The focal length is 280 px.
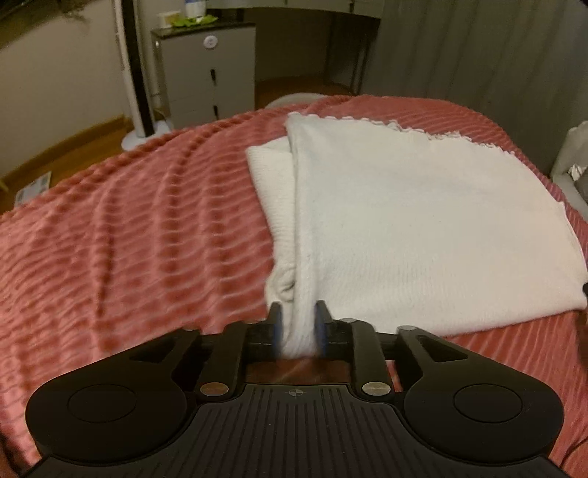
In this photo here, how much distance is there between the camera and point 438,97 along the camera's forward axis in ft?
3.475

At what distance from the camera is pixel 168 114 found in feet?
3.323

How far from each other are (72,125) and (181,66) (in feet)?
2.565

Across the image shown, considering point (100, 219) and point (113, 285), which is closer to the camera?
point (113, 285)

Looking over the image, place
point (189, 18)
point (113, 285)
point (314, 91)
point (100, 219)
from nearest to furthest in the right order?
point (113, 285)
point (100, 219)
point (189, 18)
point (314, 91)

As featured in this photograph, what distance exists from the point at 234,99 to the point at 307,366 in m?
1.187

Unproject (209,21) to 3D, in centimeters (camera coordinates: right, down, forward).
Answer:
(-35.5, -91.5, 82.1)

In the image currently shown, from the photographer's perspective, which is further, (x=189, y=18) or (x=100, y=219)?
(x=189, y=18)

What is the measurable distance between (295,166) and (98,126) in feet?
4.831

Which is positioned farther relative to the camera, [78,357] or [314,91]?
[314,91]

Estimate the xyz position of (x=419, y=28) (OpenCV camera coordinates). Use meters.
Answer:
(0.601, -1.033, 0.926)

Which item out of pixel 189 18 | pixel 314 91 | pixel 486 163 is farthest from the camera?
pixel 314 91

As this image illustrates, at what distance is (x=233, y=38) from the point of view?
0.838 m

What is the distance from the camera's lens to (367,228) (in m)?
0.198

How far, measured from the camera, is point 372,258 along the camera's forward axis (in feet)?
0.588

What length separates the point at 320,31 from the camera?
1328 mm

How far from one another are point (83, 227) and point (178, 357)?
0.199 m

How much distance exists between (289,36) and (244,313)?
166.5cm

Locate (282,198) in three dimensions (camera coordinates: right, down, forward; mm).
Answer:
(-10, -33, 209)

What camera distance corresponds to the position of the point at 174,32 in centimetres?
72.3

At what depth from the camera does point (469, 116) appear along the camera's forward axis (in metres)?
0.426

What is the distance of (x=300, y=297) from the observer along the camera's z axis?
0.135 meters

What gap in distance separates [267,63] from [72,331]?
5.424 ft
